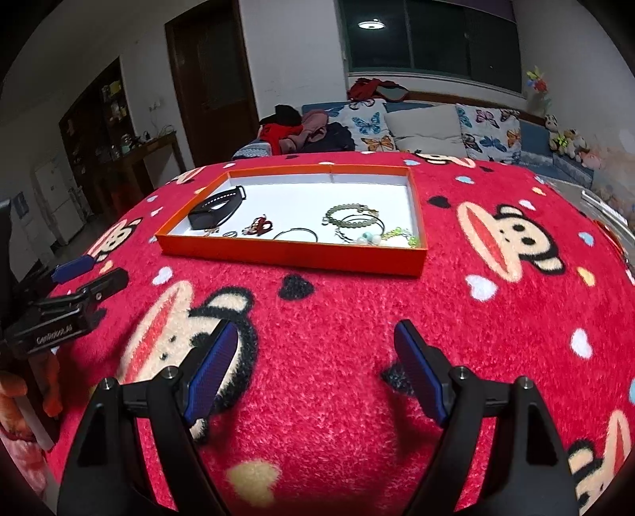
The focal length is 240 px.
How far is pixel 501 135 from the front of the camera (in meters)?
1.265

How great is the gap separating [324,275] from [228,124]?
8.258 feet

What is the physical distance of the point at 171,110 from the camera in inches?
73.27

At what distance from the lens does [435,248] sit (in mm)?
226

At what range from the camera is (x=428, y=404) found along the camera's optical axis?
6.8 centimetres

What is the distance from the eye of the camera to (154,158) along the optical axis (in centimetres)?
223.9

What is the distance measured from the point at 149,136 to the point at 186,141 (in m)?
0.477

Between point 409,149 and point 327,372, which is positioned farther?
point 409,149

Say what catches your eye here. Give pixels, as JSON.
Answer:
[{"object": "pale green chain", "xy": [400, 232]}]

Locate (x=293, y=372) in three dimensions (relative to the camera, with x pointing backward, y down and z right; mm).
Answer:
(-143, 72, -16)

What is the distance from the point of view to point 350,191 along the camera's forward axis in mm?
329

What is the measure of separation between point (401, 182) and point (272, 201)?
188mm

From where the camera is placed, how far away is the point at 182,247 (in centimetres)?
24.8

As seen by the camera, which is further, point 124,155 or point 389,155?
point 124,155

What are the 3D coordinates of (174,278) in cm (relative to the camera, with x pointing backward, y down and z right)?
(-22.9, 2.1, -15.6)

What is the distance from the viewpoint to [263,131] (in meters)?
1.402

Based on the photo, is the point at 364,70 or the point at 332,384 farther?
the point at 364,70

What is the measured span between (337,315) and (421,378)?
105 millimetres
